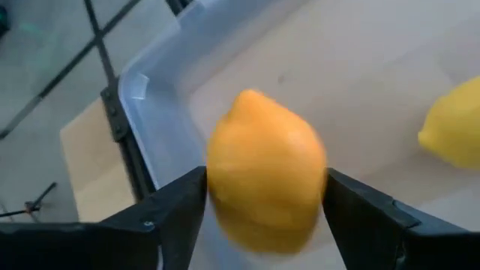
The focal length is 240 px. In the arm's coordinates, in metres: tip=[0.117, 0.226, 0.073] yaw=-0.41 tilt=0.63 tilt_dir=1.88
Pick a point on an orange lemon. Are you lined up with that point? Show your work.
Orange lemon: at (266, 180)
Where the gripper would land if lowered vertically: (264, 179)
Offset right in the image ≈ 0.009 m
Offset up in the image ≈ 0.002 m
Image right, in the arm's axes = (cos(yaw), sin(yaw)) = (cos(-0.41), sin(-0.41)) = (0.917, -0.399)
Image up, in the arm's axes = (-sin(yaw), cos(yaw)) = (0.399, 0.917)
Move = offset right × image right + offset up × image up = 0.009 × (0.917, -0.399) + 0.002 × (0.399, 0.917) = (0.009, -0.002) m
New position = tip + move = (0.117, 0.226) + (0.009, -0.002) = (0.126, 0.224) m
Distance to move = √(0.009² + (-0.002)²) = 0.009 m
Lined up (within 0.02 m)? 0.009 < 0.02, so yes
